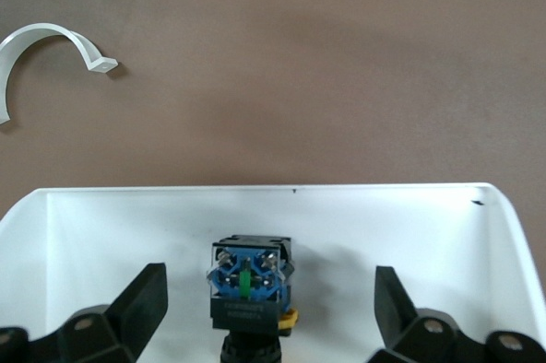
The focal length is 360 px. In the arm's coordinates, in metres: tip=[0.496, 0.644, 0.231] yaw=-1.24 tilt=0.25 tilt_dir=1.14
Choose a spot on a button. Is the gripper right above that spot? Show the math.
Button: pixel (249, 288)
Where the gripper would land: (277, 269)
Offset right in the image ≈ -0.012 m
Offset up in the image ≈ -0.008 m
Image right, in the arm's axes = (cos(yaw), sin(yaw)) = (cos(-1.24), sin(-1.24)) = (0.325, -0.946)
Image up, in the arm's axes = (-sin(yaw), cos(yaw)) = (0.946, 0.325)
Move = offset right · image right + offset up · image up = -0.012 · (0.325, -0.946) + (-0.008) · (0.946, 0.325) = (-0.011, 0.009) m
Goal = tip + move = (0.496, 0.644) + (-0.011, 0.009) = (0.485, 0.653) m
Distance to move = √((-0.011)² + 0.009²) = 0.014 m
Lined up (within 0.02 m)? 0.014 < 0.02, so yes
